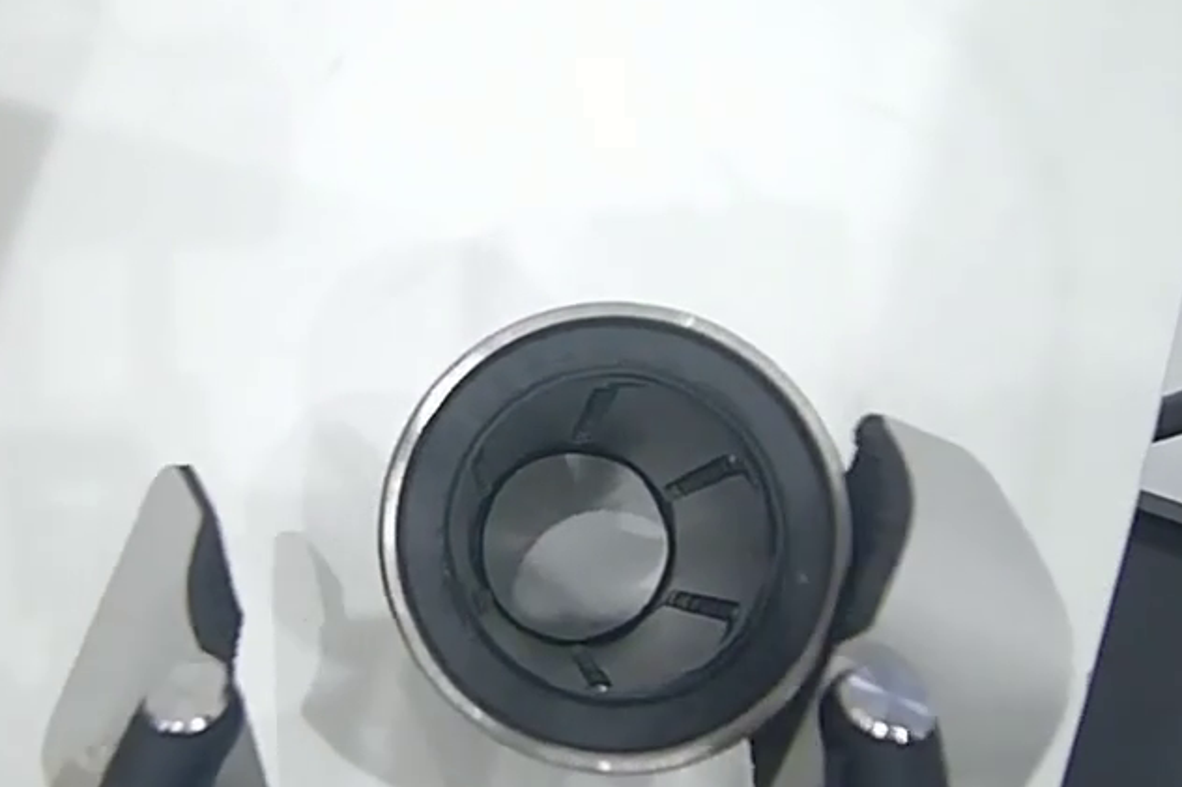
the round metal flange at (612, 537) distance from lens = 15.7 cm
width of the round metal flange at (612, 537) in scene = 5.0 cm
